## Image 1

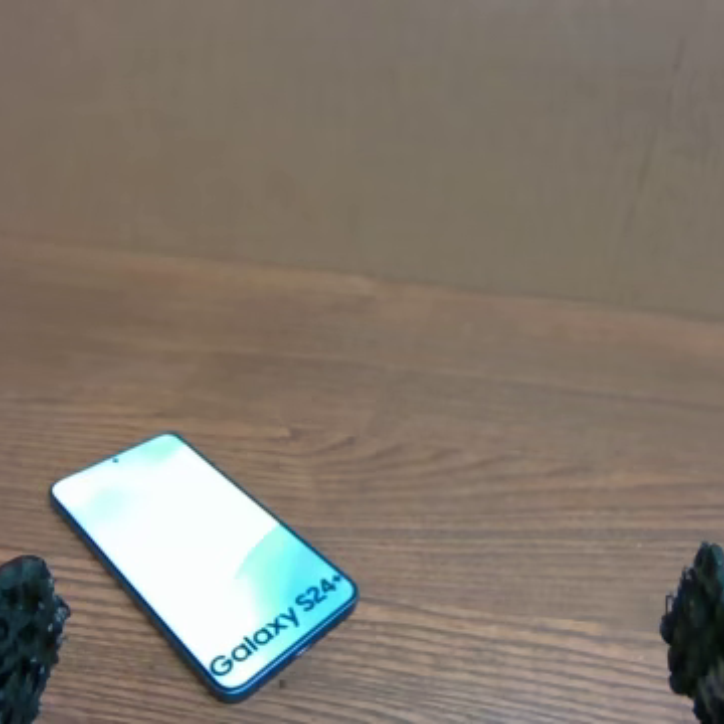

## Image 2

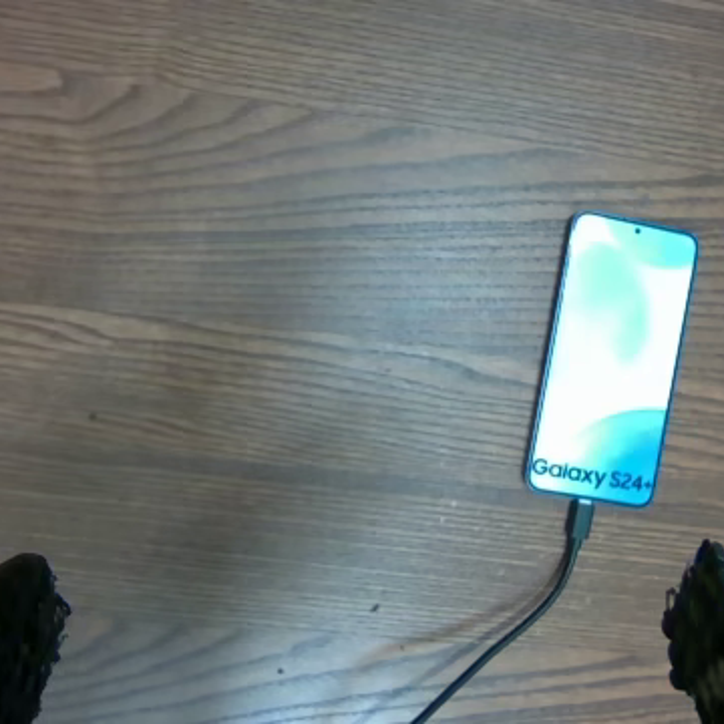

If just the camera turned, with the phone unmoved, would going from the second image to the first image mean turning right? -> Yes
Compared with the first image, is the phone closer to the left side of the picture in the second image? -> No
